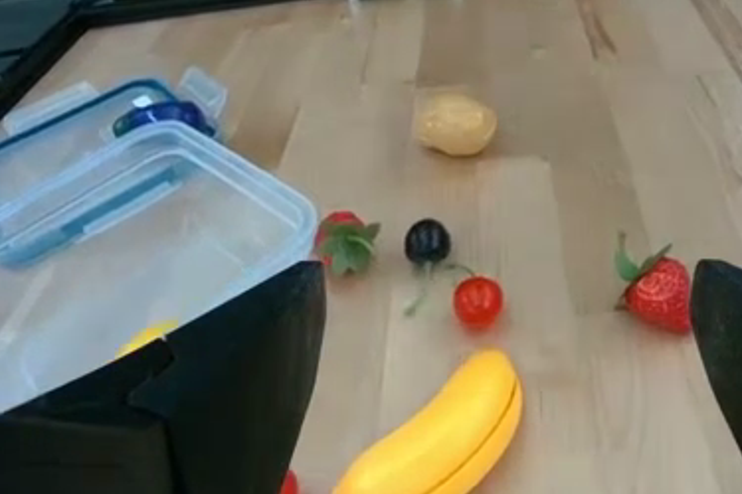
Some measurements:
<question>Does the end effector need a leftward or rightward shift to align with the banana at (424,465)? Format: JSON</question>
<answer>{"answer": "left"}</answer>
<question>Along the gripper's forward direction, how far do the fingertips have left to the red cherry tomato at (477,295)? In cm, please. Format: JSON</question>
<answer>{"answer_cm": 17.9}</answer>
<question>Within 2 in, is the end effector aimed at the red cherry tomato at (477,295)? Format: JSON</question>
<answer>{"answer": false}</answer>
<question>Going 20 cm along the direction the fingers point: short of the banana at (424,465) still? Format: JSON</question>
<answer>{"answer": false}</answer>
